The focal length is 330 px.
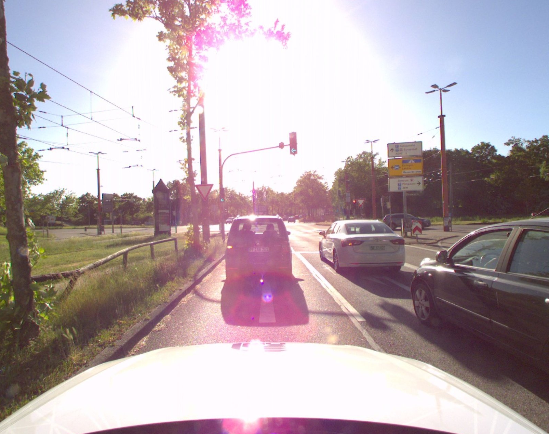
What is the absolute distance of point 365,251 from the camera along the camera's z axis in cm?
870

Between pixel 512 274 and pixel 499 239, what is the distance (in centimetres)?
47

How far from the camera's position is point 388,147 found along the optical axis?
74.8 ft

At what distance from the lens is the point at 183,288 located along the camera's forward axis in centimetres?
659

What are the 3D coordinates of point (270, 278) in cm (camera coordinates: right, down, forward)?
(-13, 153, 840)

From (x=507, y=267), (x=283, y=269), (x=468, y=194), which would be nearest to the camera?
(x=507, y=267)

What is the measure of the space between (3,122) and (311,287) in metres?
5.98

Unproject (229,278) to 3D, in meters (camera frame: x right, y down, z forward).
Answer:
(-1.17, 1.54, 8.34)

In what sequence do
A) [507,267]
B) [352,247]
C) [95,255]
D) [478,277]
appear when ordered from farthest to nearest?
[95,255] > [352,247] > [478,277] > [507,267]

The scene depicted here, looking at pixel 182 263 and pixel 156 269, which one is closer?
pixel 156 269

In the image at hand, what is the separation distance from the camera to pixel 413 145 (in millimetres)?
22592

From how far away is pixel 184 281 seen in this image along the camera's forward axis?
7.36 meters

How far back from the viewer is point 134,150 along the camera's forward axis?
2183 centimetres

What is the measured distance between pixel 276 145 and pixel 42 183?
83.5 ft

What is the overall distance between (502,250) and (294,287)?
464cm

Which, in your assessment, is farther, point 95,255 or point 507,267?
point 95,255

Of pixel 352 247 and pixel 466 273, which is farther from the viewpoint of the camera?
pixel 352 247

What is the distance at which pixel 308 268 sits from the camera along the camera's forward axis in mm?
9982

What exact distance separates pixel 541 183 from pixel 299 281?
7370cm

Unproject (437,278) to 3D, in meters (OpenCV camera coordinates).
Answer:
(2.14, 0.80, 4.56)

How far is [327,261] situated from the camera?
38.4 ft

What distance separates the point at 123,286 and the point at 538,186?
71.9 metres

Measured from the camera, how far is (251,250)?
26.8 ft
